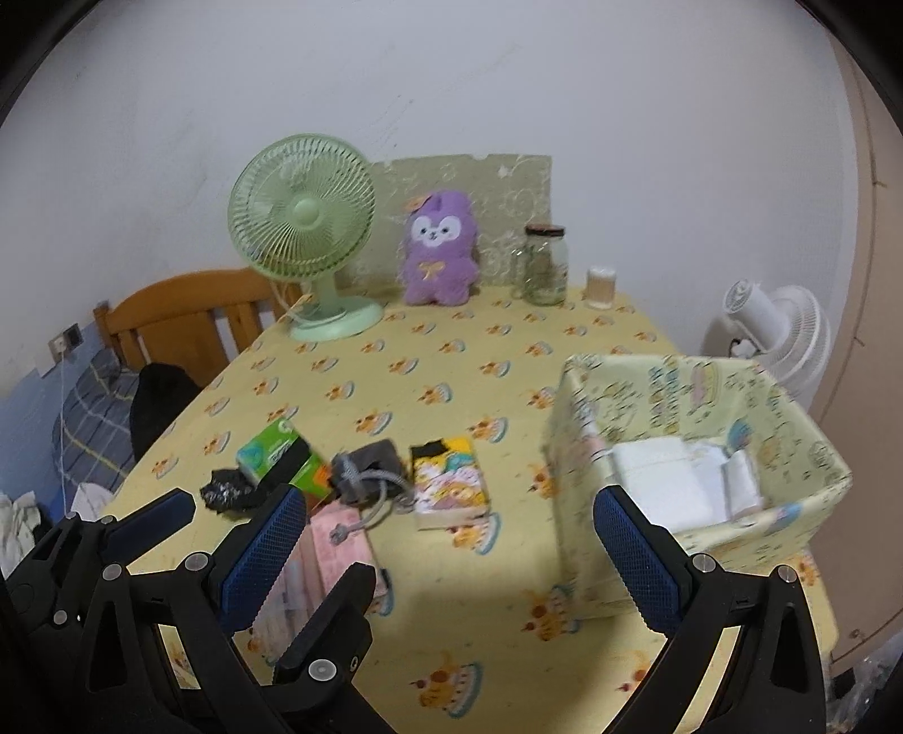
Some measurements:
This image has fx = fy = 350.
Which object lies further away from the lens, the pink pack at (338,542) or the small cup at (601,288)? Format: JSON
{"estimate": "small cup"}
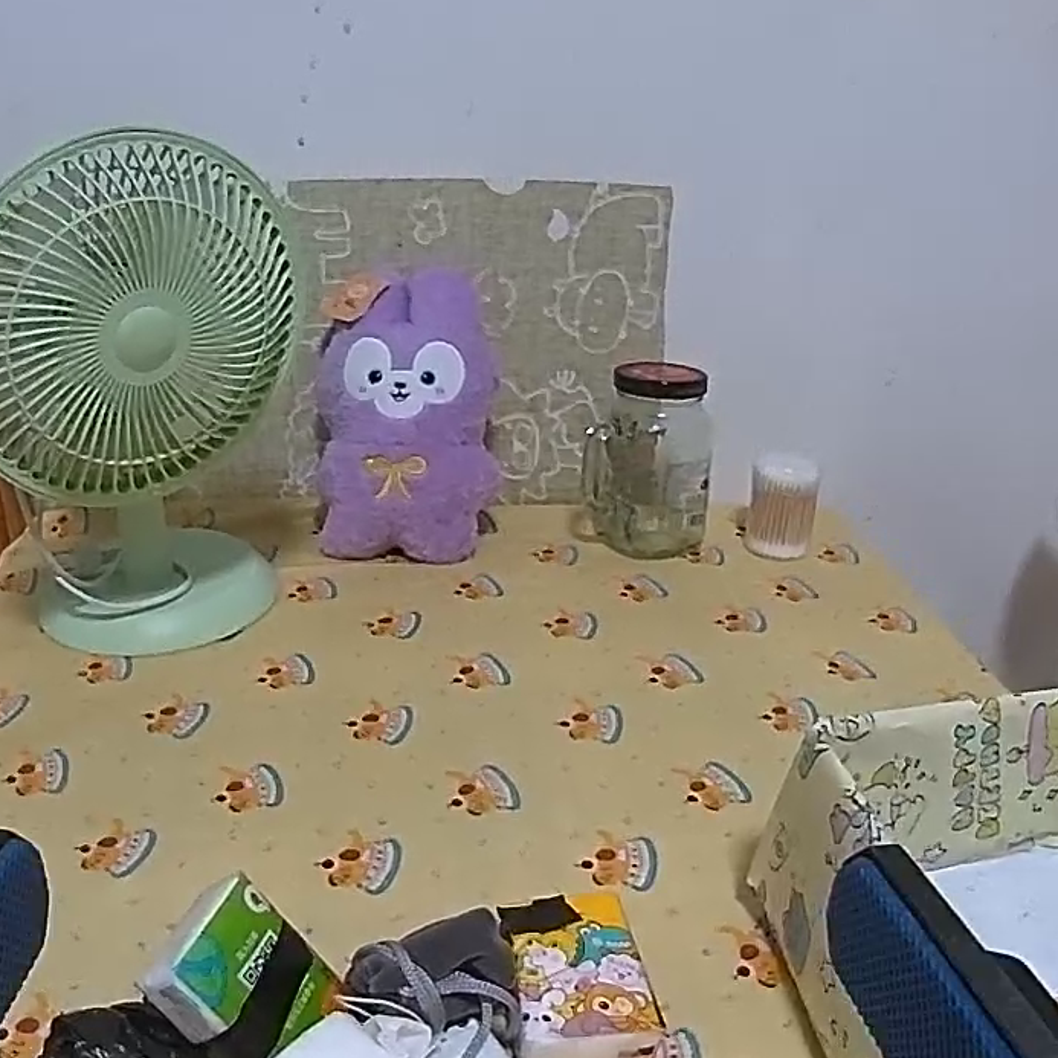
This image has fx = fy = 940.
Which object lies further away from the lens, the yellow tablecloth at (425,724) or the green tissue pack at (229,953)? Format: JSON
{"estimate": "yellow tablecloth"}
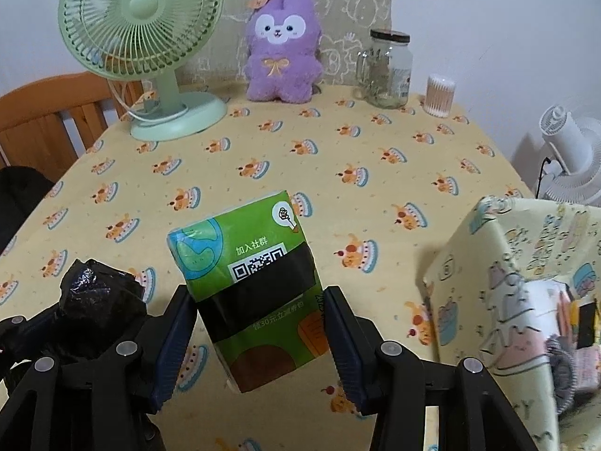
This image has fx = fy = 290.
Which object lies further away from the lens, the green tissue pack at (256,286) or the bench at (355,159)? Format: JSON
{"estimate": "bench"}
